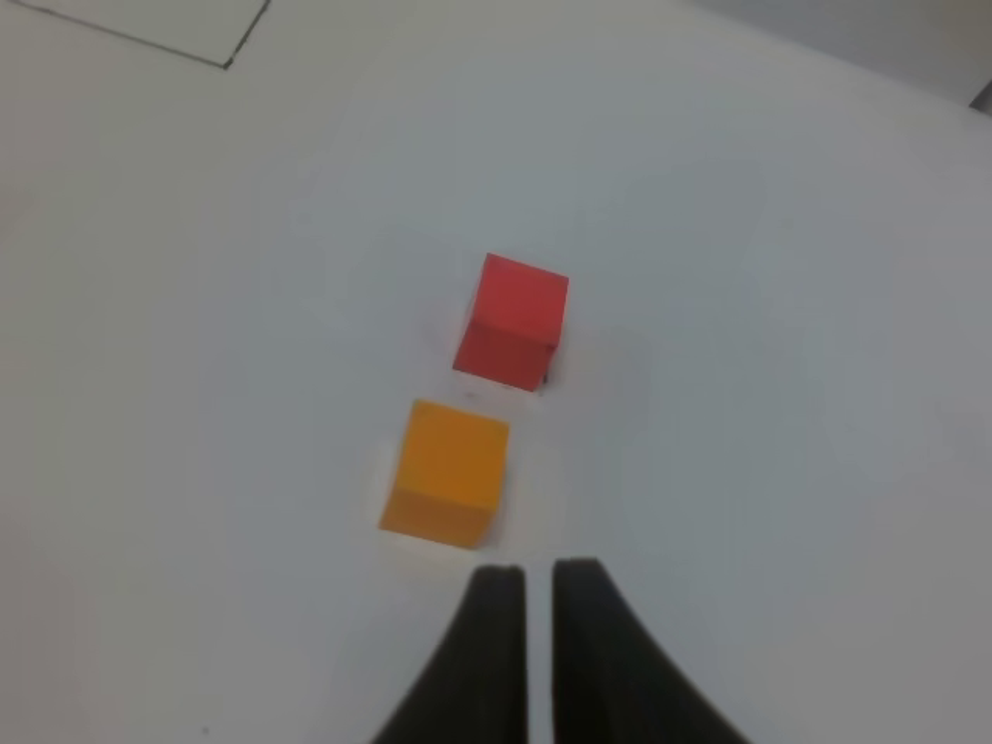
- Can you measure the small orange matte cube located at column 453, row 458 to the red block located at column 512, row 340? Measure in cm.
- 7.0 cm
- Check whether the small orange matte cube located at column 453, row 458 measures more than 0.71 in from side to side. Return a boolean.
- true
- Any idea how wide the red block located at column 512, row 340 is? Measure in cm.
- 4.0 cm
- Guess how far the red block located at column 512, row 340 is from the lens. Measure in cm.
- 40.5 cm
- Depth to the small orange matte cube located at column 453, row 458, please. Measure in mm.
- 357 mm
